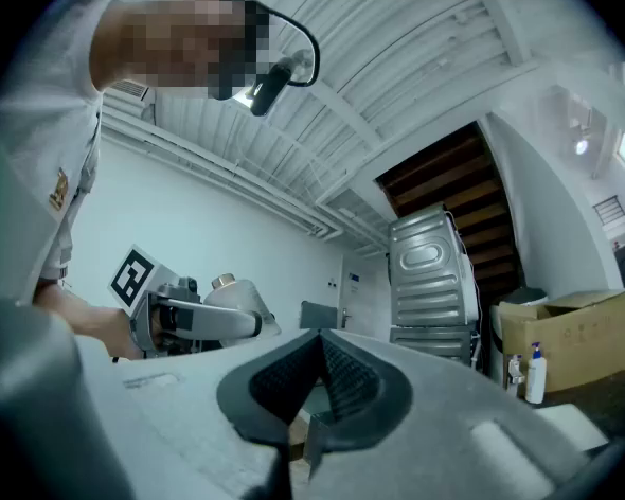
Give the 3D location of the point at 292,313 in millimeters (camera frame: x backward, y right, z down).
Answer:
(-2134, -275, 873)

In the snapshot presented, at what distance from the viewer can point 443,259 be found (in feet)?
2.734

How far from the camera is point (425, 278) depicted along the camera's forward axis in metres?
0.893

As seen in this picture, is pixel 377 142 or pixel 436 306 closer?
pixel 436 306

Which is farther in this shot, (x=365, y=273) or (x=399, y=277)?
(x=365, y=273)

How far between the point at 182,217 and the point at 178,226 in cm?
12.1

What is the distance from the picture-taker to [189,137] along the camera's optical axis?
5.255 ft

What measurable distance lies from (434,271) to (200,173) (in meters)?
2.749

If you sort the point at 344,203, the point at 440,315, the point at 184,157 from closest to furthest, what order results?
the point at 440,315 < the point at 184,157 < the point at 344,203

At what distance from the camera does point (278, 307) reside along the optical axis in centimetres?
204.2

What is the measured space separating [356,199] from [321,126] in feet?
3.856

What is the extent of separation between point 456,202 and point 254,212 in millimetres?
2605

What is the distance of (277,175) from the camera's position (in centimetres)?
211.3

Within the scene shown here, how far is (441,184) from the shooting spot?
1.374 meters

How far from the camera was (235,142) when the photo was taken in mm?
1688

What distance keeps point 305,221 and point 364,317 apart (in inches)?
83.63

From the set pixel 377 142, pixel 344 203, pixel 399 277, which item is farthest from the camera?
pixel 344 203

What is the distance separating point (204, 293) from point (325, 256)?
1.894m

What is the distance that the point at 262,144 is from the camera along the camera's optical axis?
1.706 m

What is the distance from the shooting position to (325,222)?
2.377m

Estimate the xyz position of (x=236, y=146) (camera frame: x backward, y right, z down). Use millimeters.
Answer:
(-1745, -988, -1319)

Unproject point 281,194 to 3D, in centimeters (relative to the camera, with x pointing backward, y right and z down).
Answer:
(-202.3, -41.5, -73.0)

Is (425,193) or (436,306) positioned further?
(425,193)
